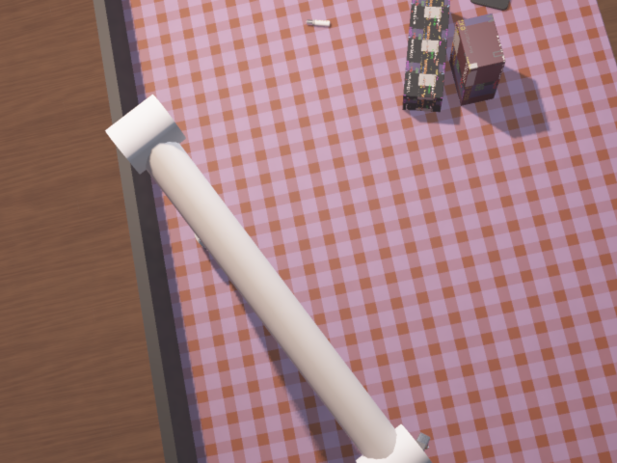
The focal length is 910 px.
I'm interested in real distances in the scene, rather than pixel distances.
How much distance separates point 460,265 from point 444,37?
412 mm

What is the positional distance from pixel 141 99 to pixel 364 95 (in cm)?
42.9

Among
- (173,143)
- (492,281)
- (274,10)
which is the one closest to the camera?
(173,143)

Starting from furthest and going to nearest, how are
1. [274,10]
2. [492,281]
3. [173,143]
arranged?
[274,10], [492,281], [173,143]

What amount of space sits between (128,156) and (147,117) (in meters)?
0.048

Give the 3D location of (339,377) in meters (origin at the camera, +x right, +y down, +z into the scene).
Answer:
(0.034, 0.160, 0.994)

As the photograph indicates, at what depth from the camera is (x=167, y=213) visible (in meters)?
1.677

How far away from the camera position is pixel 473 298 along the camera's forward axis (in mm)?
1597

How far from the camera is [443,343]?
5.192ft

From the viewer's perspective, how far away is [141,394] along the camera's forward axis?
246.6cm

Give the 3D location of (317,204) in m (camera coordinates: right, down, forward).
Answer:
(0.017, -0.049, 1.658)

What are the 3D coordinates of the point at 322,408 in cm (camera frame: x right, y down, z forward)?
(2.4, 30.7, 157.2)

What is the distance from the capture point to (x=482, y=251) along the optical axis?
161.5 centimetres

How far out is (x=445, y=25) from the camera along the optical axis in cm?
164.6

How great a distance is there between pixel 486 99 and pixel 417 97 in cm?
14.2

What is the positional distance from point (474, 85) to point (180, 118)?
55.0 centimetres

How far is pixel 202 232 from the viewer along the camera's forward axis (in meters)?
0.987

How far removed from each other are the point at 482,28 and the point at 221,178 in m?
0.538

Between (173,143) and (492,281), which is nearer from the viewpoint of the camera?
(173,143)

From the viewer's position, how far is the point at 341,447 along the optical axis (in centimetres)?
155.5

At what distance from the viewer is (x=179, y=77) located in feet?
5.706
